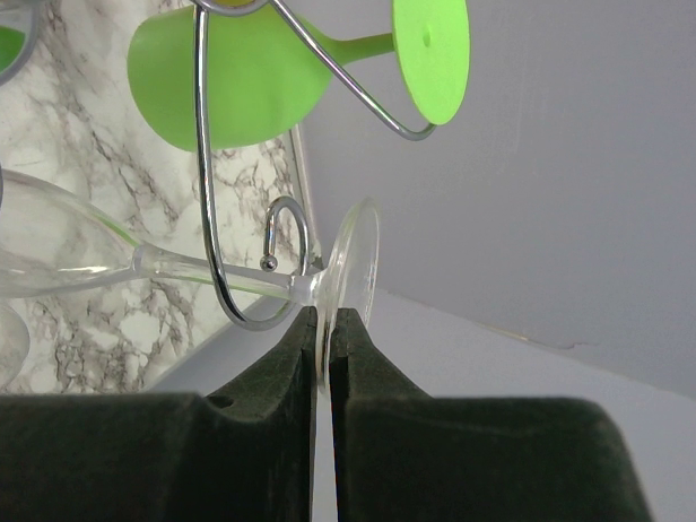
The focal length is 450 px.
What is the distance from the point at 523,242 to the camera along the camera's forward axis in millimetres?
513

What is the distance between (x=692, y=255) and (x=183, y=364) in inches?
22.59

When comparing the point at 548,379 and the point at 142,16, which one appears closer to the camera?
the point at 142,16

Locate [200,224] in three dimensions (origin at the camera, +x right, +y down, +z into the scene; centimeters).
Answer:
(-18.1, -4.5, 54.5)

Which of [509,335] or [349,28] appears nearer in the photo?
[349,28]

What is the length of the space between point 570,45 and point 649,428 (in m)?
0.39

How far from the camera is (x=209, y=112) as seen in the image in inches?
9.35

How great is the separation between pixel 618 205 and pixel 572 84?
125 mm

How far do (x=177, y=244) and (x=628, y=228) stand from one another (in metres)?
0.48

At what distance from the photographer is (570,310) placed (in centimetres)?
52.0

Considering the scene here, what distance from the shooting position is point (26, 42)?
1.097 ft

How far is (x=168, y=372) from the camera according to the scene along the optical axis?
55.2 cm

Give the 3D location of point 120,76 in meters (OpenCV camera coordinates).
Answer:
(-0.212, -0.172, 0.411)

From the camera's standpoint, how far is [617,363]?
517 millimetres

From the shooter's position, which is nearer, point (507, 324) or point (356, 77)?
point (356, 77)

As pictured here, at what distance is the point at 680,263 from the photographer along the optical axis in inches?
16.61

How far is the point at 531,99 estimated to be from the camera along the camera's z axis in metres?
0.43

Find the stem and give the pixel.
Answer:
(246, 277)
